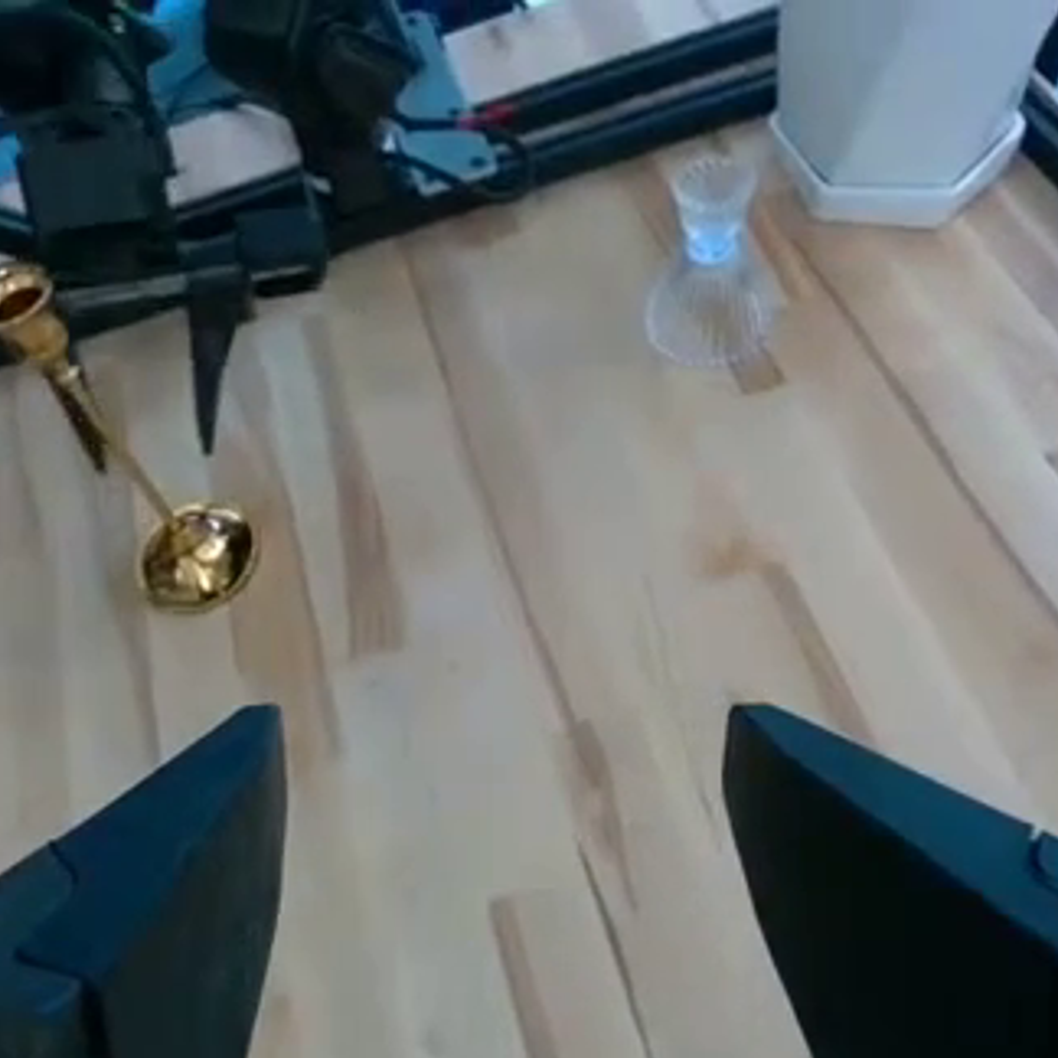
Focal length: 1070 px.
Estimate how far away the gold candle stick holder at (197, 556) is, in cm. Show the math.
Actual size ≈ 19.4 cm
Opposite edges: (1, 265), (223, 599)
Size in pixels = sqrt((223 - 1)^2 + (599 - 265)^2) = 401 px
Distance = focal length * actual size / size in pixels = 1070 * 19.4 / 401 = 51.8 cm
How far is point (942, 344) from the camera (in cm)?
53.8
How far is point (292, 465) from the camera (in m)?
0.58
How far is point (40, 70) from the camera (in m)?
0.43
